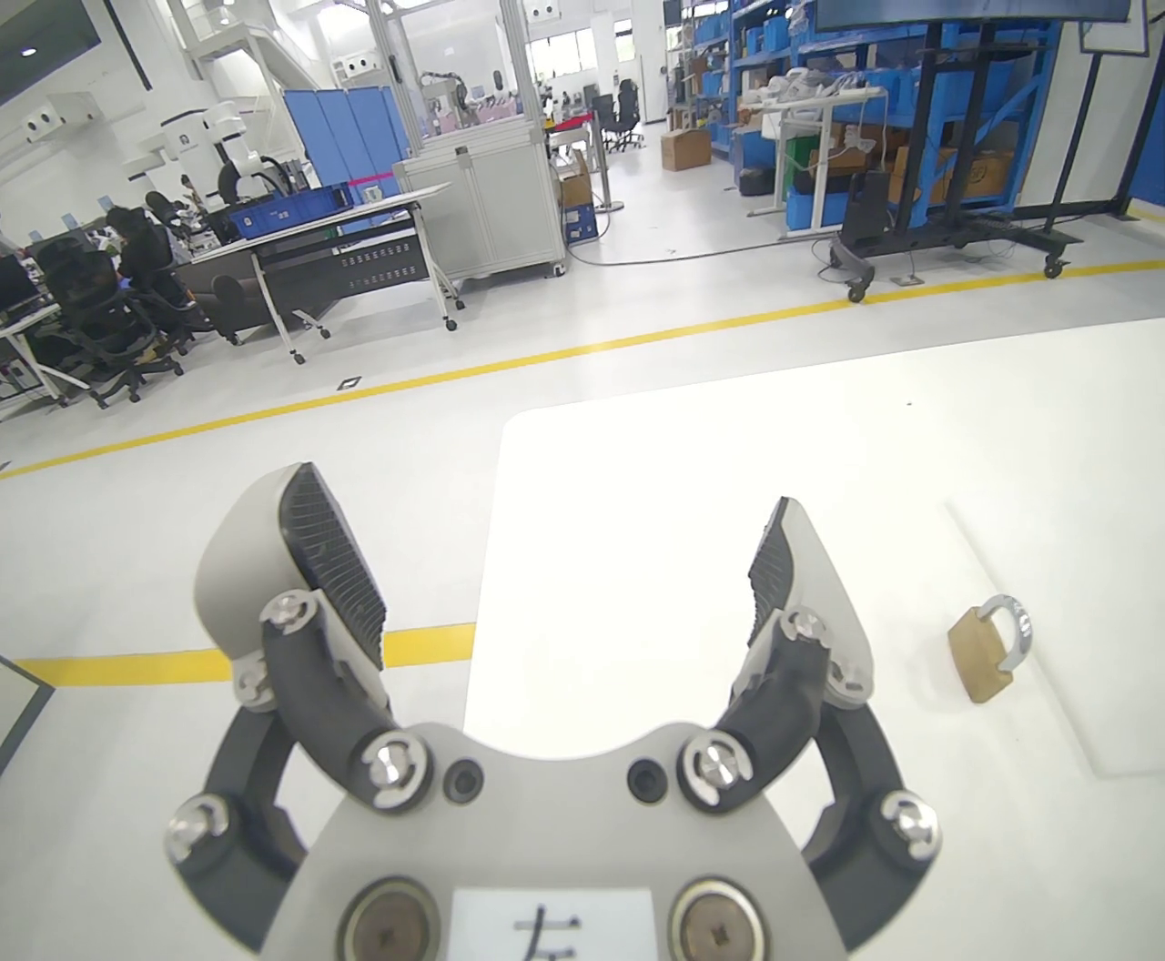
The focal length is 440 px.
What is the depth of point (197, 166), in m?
2.885
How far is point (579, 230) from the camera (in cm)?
312.5
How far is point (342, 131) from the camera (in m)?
3.220
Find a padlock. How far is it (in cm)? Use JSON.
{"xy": [987, 649], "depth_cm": 22.3}
